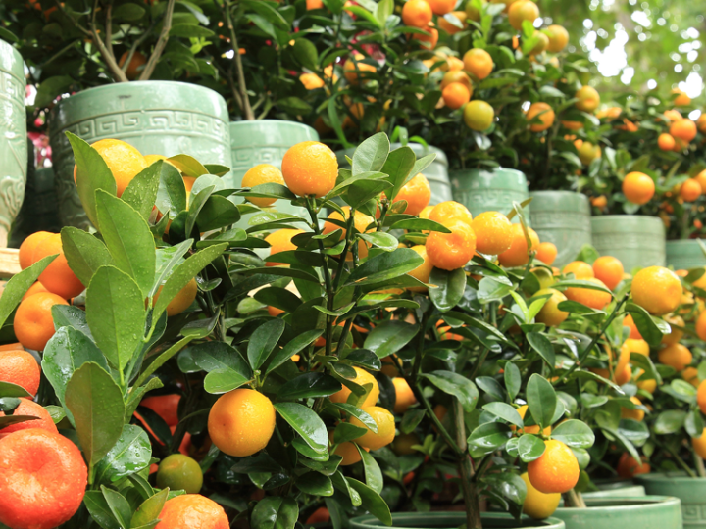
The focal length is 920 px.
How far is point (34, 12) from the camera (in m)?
1.228
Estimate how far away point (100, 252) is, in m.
0.652
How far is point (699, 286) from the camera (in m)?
1.385
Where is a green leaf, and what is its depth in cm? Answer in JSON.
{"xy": [95, 410], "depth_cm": 58.1}
